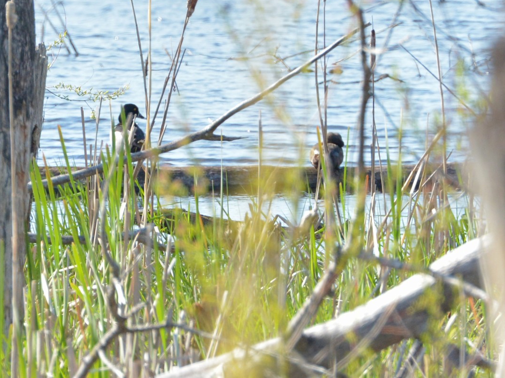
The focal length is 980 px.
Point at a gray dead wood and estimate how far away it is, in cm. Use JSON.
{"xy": [360, 322], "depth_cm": 367.4}
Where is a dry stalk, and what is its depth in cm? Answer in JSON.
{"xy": [14, 211], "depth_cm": 427.8}
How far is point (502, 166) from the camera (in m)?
2.920
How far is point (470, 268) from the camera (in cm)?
374.4
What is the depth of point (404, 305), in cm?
370.7
